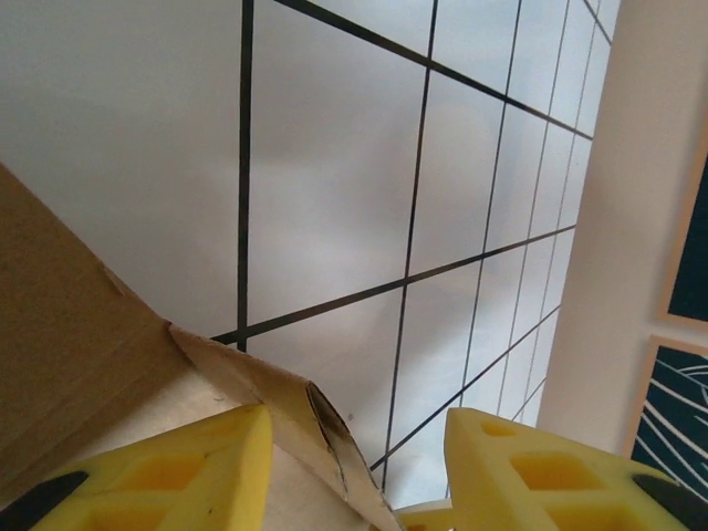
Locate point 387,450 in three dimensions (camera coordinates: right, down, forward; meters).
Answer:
(0.020, 0.101, 0.241)

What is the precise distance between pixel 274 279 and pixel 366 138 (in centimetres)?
6.6

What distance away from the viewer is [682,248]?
51.2 cm

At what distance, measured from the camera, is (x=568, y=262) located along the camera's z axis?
0.53 m

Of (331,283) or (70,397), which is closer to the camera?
(70,397)

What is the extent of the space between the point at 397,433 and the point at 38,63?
0.23 meters

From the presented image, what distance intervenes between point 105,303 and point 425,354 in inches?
7.37

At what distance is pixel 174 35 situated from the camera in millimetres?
103

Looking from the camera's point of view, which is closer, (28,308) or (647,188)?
(28,308)

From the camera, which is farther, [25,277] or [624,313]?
[624,313]

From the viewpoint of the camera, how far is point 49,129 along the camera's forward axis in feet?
0.29

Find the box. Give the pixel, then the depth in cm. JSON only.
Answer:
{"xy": [100, 376], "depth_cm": 10.3}

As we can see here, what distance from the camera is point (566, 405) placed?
60.5 cm

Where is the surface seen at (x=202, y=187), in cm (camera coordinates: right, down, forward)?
(-4.0, -2.2, 11.7)

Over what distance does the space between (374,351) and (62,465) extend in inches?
5.20

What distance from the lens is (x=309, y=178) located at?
0.487 feet

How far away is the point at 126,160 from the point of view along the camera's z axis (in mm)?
100

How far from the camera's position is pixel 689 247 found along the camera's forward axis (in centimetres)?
50.7
